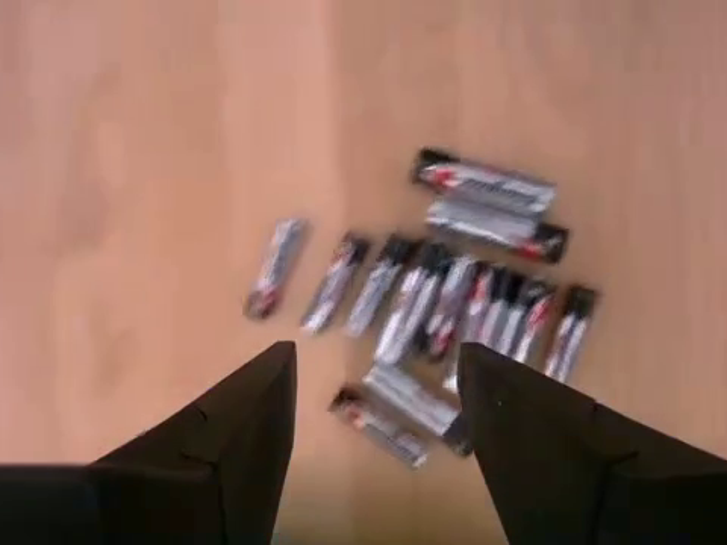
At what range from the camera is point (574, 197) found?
177 millimetres

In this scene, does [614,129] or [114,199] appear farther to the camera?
[114,199]

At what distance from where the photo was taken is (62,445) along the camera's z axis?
222 mm

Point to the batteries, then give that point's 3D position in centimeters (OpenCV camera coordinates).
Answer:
(443, 306), at (2.9, 1.2, 17.9)

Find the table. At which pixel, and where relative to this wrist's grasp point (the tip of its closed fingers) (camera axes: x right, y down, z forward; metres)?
(53, 227), offset (-0.144, -0.040, 0.102)

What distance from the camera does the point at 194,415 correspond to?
0.221ft

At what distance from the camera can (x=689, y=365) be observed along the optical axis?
6.93 inches

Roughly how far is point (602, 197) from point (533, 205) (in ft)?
0.085

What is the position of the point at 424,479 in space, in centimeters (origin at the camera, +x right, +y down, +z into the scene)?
(2.4, 8.3, 19.6)

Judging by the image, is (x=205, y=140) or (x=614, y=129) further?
(x=205, y=140)

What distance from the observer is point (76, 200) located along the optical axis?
0.209 m

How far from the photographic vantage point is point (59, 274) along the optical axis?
0.214m

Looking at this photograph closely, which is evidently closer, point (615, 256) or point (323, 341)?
point (615, 256)

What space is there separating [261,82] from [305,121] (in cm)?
2.4

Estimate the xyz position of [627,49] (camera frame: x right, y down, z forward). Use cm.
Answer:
(8.9, -7.6, 16.9)

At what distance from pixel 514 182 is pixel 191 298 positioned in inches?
5.34

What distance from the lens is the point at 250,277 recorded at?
19.9 centimetres

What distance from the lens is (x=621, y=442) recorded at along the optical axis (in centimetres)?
6.3

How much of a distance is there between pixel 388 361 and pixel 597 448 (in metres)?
0.124
